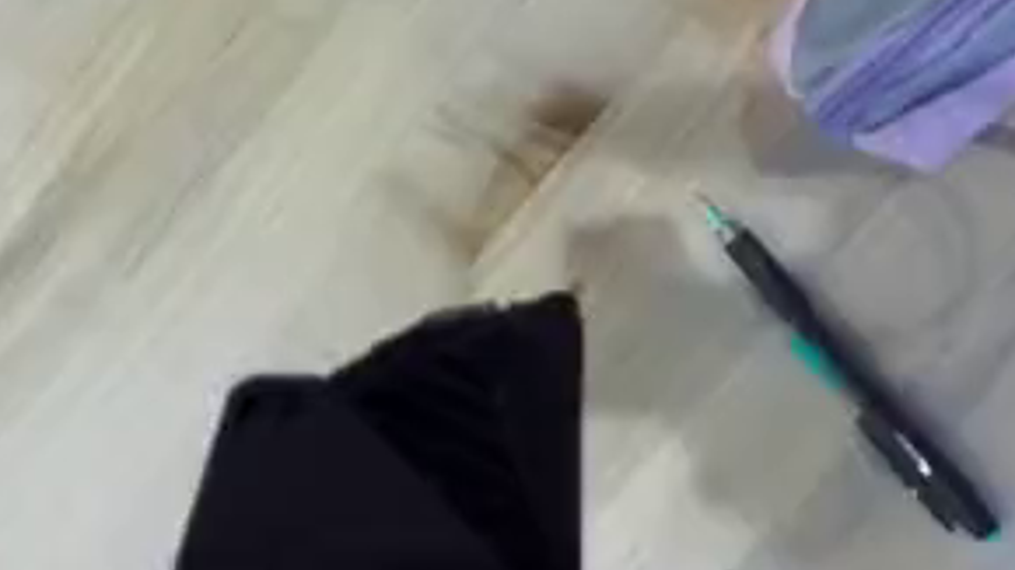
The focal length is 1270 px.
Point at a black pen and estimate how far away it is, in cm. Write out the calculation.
Location: (911, 449)
Edge pixels: (700, 203), (982, 537)
Size in pixels = √((982 - 700)² + (537 - 203)²) = 437 px
Real size ≈ 14.2 cm
Depth = focal length × real size / size in pixels = 1270 × 14.2 / 437 = 41.3 cm
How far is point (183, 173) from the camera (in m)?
0.461
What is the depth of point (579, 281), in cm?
44.1
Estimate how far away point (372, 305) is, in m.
0.452
